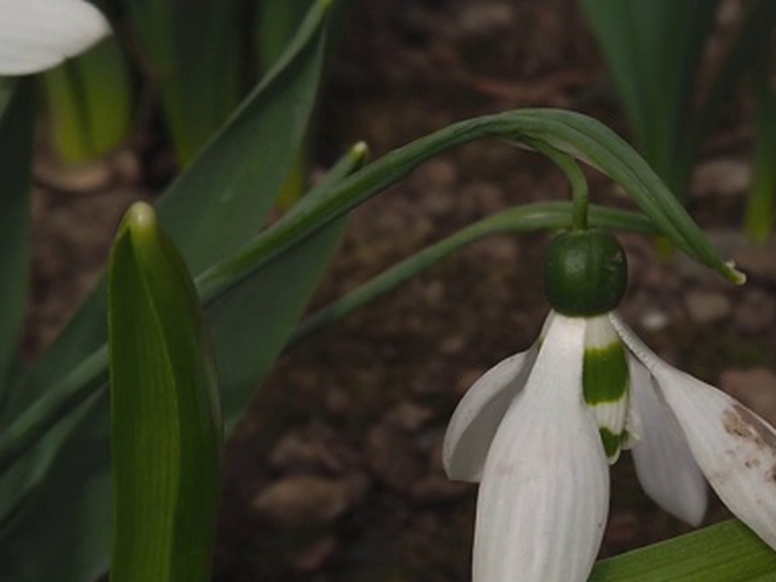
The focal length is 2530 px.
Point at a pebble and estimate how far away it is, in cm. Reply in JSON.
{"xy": [310, 499], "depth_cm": 26.1}
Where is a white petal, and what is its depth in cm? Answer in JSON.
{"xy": [536, 511], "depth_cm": 16.4}
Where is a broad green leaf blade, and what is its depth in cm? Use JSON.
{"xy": [157, 452], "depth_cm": 17.4}
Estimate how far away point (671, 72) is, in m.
0.283
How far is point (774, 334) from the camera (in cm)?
29.9
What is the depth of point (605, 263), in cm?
16.9
